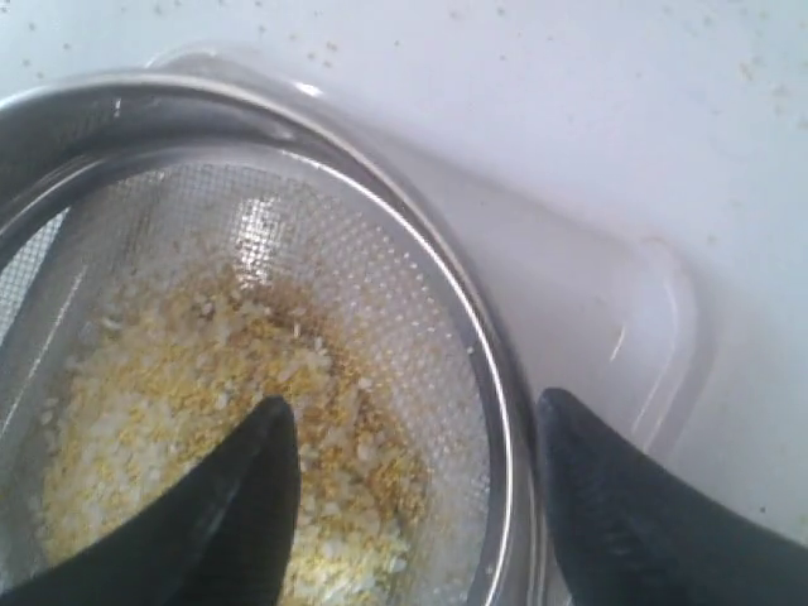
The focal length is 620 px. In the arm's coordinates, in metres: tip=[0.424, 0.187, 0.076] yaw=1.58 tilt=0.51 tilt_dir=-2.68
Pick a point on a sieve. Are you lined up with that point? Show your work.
Sieve: at (153, 179)
Where the gripper would land: (451, 416)
Gap right in the image ~ -0.096 m
Gap up in the image ~ 0.071 m
Image right, in the arm's axes = (cos(yaw), sin(yaw)) = (cos(1.58), sin(1.58)) = (-0.009, 1.000)
Image up, in the arm's axes = (-sin(yaw), cos(yaw)) = (-1.000, -0.009)
Move = gap right * image right + gap up * image up = -0.096 * (-0.009, 1.000) + 0.071 * (-1.000, -0.009) = (-0.070, -0.097) m
New position = tip + move = (0.424, 0.187) + (-0.070, -0.097) = (0.354, 0.090) m
Length of the move = sqrt((-0.070)**2 + (-0.097)**2) = 0.120 m
Lined up (within 0.02 m)? 0.120 >= 0.02, so no
